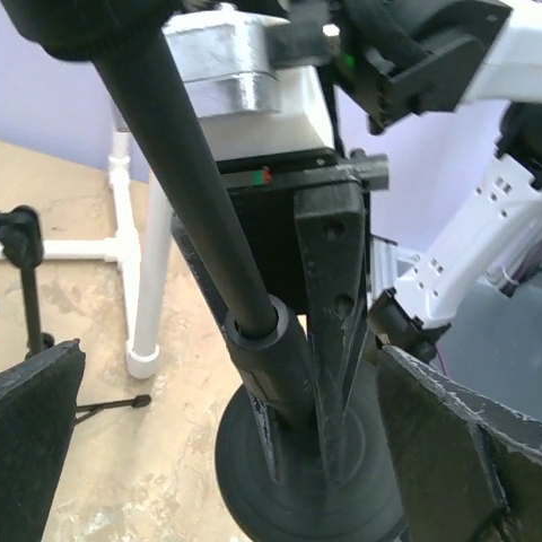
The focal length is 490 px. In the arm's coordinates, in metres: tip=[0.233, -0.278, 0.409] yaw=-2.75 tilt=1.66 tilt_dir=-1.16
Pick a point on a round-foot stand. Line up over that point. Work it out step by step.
Round-foot stand: pixel (299, 510)
Going straight down, the gripper lands at: (229, 354)
Gap right in the picture ≈ 0.053 m
Gap up in the picture ≈ -0.002 m
Picture right, in the arm's axes = (cos(yaw), sin(yaw)) = (cos(-2.75), sin(-2.75)) = (-0.924, -0.382)
Picture up, in the arm's axes = (-sin(yaw), cos(yaw)) = (0.382, -0.924)
Move = gap right × picture right + gap up × picture up = 0.053 × (-0.924, -0.382) + (-0.002) × (0.382, -0.924) = (-0.050, -0.018) m
Goal = tip + move = (0.233, -0.278) + (-0.050, -0.018) = (0.183, -0.296) m
Distance to move = √((-0.050)² + (-0.018)²) = 0.053 m
Lined up before moving (within 0.02 m)? 0.053 ≥ 0.02, so no
